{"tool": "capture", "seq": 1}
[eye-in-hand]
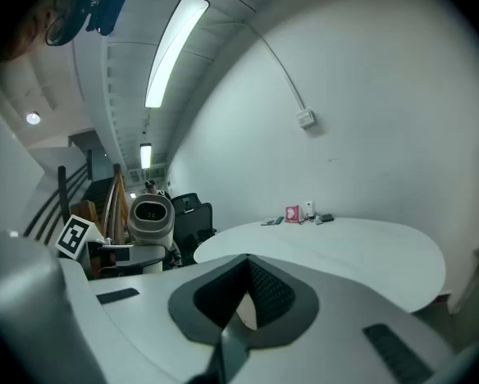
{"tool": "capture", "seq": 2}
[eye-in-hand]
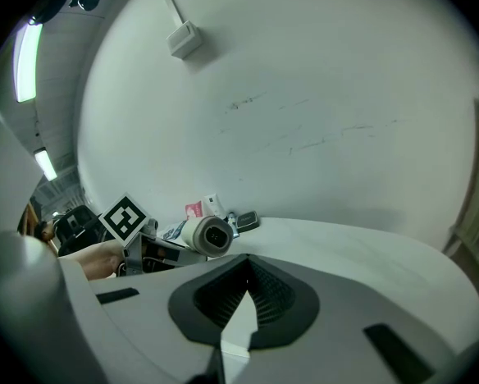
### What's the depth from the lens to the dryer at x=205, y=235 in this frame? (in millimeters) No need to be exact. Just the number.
187

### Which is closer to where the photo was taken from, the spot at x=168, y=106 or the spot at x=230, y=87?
spot at x=230, y=87

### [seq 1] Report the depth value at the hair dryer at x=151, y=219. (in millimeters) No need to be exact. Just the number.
164

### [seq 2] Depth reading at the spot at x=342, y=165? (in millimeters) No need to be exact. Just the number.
245

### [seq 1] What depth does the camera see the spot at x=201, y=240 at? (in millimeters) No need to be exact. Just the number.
1303

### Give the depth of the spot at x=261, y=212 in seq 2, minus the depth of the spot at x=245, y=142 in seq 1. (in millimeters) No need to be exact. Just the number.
-606

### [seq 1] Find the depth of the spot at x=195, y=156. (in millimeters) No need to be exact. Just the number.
1758

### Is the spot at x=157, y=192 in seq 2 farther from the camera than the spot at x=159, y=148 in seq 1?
No.

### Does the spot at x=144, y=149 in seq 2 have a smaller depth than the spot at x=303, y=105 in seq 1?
Yes.

